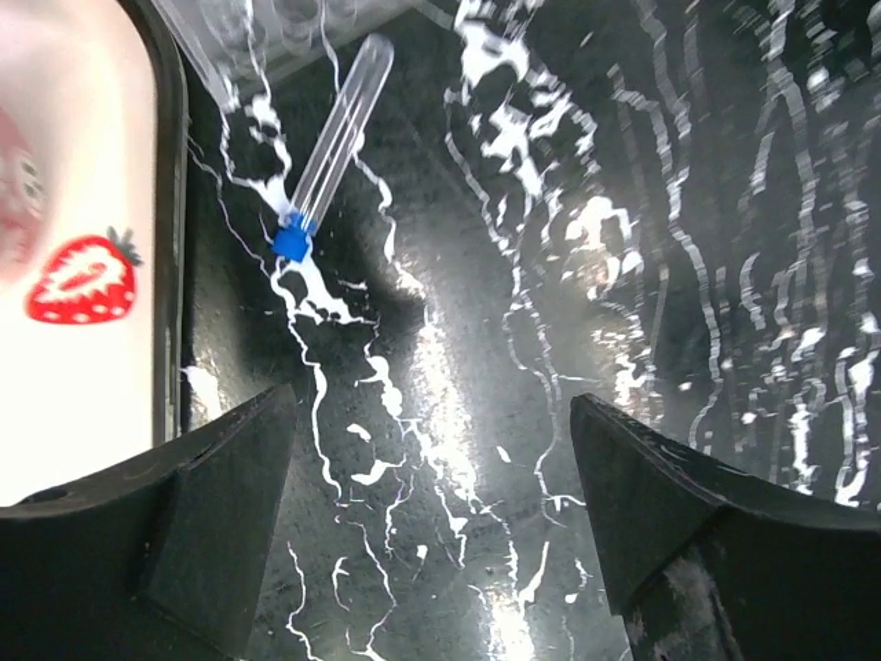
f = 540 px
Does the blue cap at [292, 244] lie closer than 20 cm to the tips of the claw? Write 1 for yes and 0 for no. 1
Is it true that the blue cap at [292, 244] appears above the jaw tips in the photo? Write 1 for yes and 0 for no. 1
